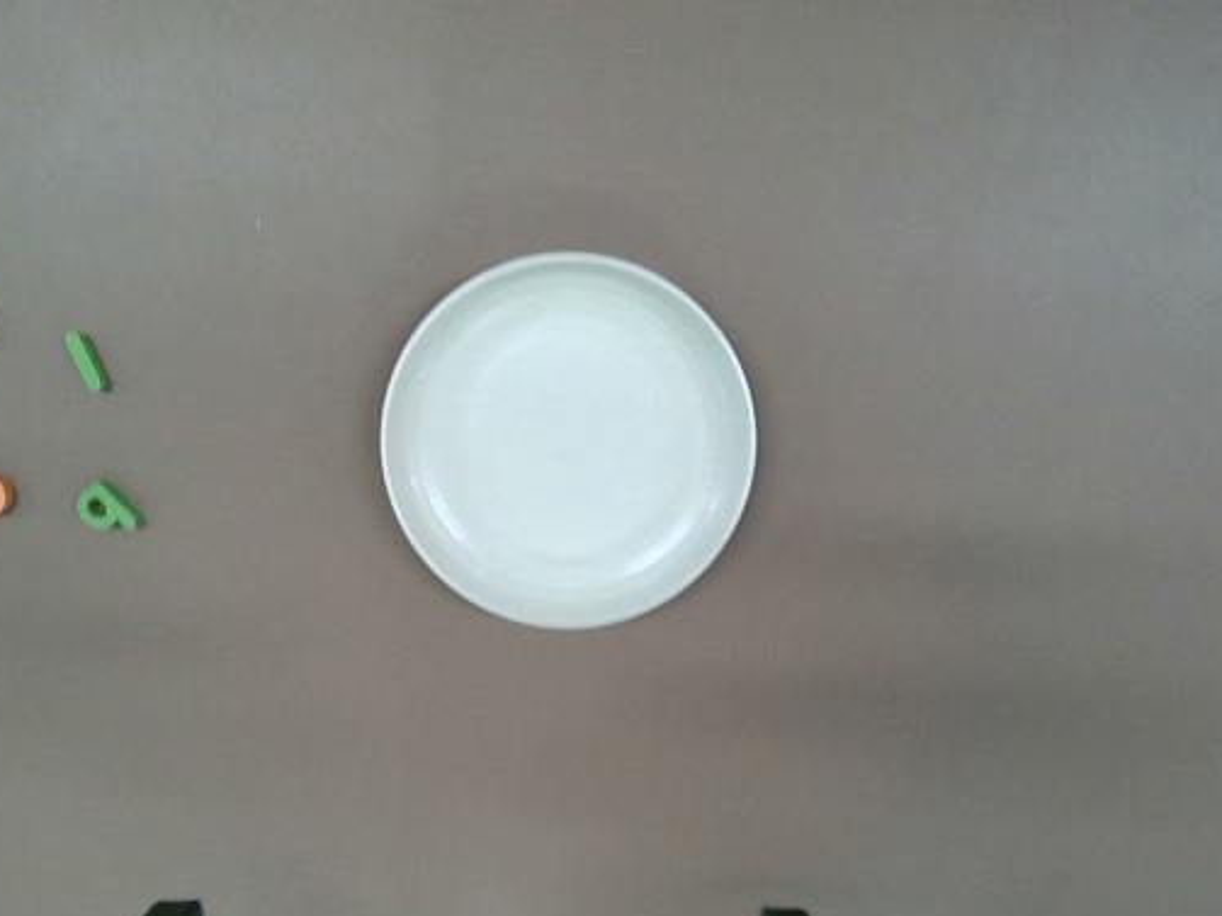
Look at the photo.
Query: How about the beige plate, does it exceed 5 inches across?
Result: yes
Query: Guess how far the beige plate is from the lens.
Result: about 20.2 inches
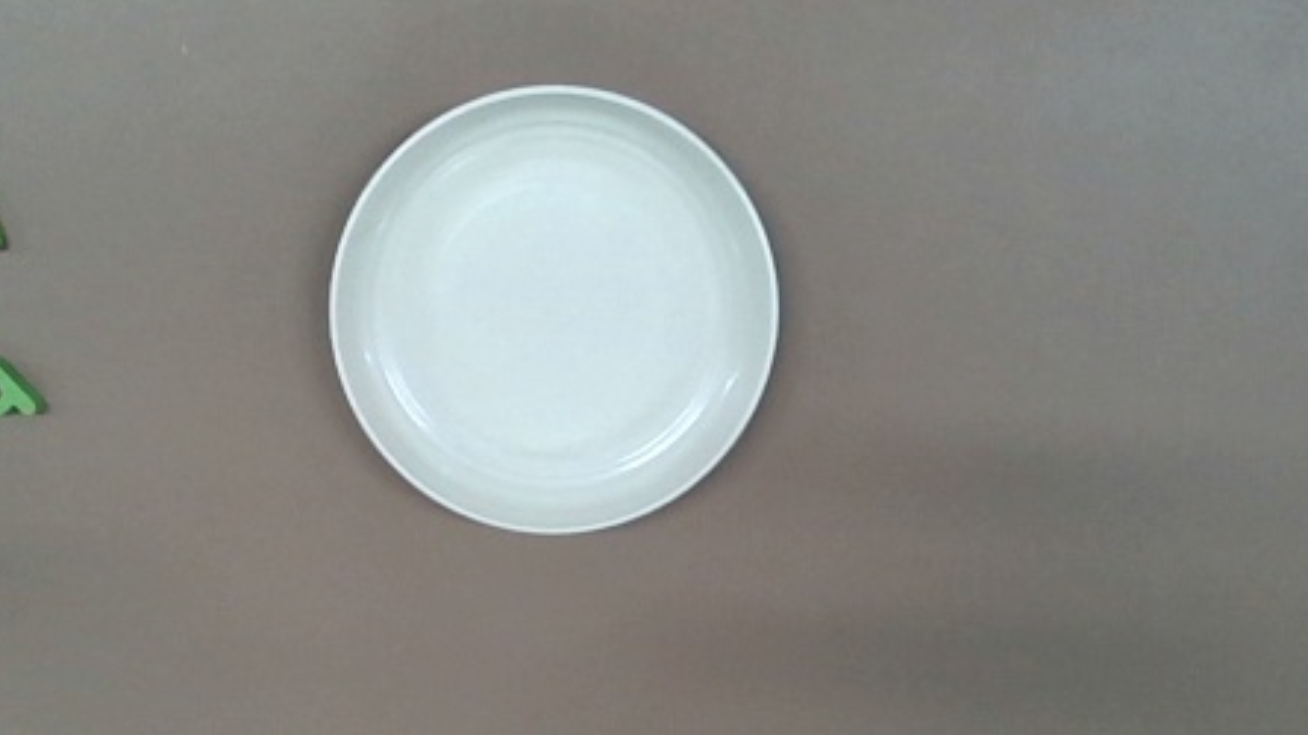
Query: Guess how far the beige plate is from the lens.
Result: about 20.5 inches
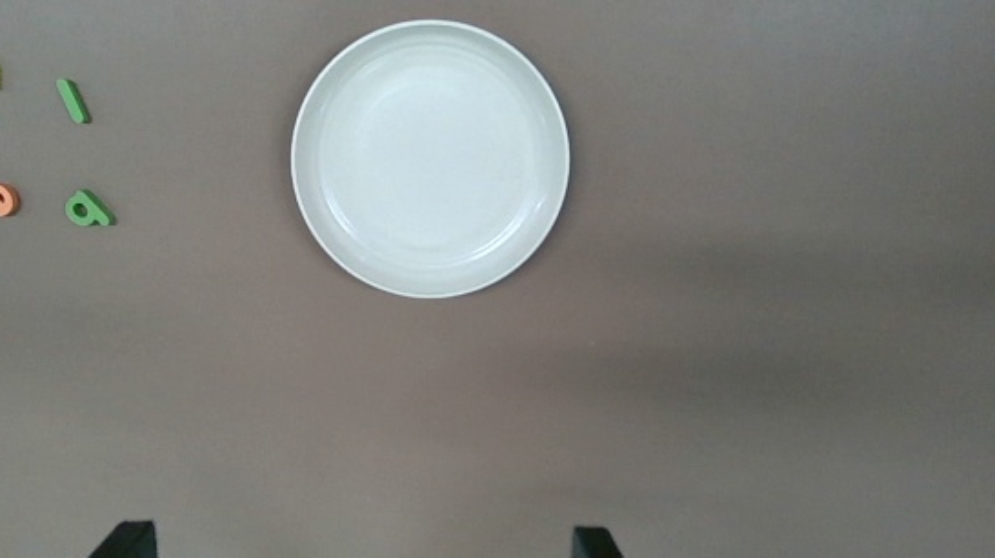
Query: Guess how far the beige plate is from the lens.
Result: about 20.4 inches
